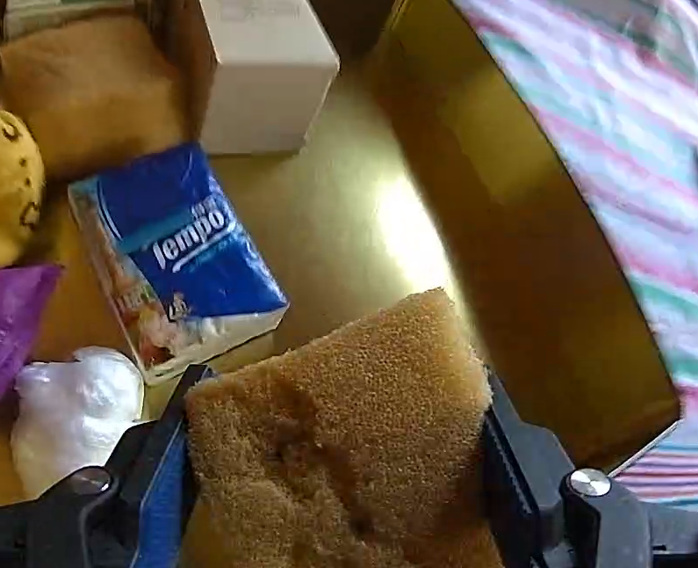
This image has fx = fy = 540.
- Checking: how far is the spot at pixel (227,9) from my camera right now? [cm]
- 18.9cm
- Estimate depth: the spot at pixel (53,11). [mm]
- 187mm
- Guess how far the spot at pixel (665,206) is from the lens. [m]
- 0.344m
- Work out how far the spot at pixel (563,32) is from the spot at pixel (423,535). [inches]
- 17.7in
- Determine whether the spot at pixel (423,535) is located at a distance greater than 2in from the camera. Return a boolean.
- true
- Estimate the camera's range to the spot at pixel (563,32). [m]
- 0.409m
